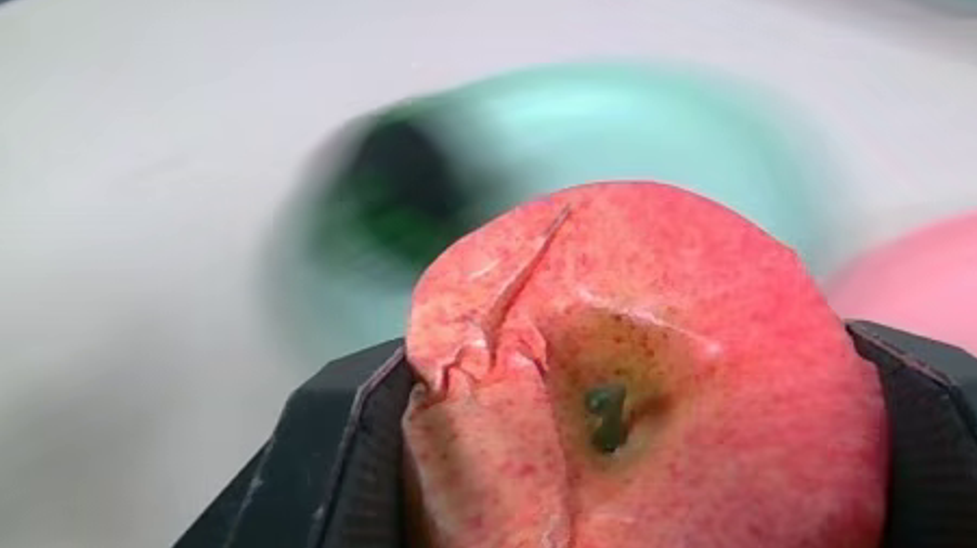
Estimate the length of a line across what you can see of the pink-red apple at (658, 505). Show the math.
Real size: about 4.4 cm
Opposite edges: (410, 496), (882, 515)
Size in pixels = sqrt((882 - 410)^2 + (515 - 496)^2) = 472 px
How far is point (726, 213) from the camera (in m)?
0.098
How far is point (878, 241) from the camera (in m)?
0.280
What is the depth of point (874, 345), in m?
0.087
